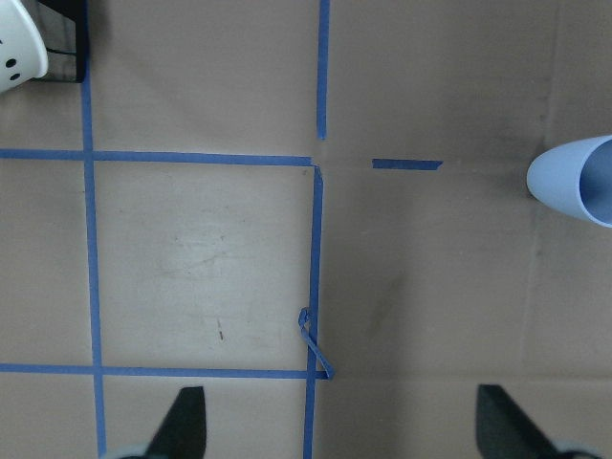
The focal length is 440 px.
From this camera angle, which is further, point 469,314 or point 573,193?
point 469,314

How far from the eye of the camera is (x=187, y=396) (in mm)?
136

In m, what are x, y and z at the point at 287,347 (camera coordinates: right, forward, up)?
(-0.025, 0.494, -0.133)

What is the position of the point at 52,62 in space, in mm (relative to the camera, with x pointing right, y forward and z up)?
(-253, 432, 163)

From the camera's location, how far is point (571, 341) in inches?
19.62

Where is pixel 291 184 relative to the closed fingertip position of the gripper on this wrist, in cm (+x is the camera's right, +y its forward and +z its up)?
(-3.2, 30.4, 10.6)

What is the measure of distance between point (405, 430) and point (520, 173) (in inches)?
12.46

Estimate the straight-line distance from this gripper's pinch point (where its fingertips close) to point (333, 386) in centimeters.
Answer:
36.3

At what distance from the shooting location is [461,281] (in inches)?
19.08

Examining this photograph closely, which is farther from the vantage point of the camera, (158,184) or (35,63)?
(158,184)

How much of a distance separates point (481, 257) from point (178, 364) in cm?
35.5

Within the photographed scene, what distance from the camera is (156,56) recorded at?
44.2 cm

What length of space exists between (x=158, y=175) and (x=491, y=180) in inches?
13.76

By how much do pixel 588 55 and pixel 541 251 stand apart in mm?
207

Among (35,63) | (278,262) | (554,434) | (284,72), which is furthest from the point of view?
(554,434)

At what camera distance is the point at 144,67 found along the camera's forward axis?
0.444 metres

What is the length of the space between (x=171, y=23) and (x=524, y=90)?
1.190ft

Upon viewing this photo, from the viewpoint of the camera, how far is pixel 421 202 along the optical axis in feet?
1.543

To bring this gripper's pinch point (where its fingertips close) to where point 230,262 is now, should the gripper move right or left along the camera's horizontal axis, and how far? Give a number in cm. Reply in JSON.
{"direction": "left", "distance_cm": 9.7}

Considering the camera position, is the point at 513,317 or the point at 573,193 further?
the point at 513,317

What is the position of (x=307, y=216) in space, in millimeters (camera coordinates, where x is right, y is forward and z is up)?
(-3, 471, 13)

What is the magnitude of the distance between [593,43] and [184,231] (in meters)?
0.464

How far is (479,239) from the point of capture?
0.477m

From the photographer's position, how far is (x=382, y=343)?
1.624ft

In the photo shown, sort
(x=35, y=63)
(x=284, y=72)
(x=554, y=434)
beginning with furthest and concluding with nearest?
(x=554, y=434) → (x=284, y=72) → (x=35, y=63)

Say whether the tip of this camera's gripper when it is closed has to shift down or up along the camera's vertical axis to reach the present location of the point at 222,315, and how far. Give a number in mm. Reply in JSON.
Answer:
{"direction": "down", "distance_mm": 36}

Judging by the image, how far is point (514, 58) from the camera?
44.8cm
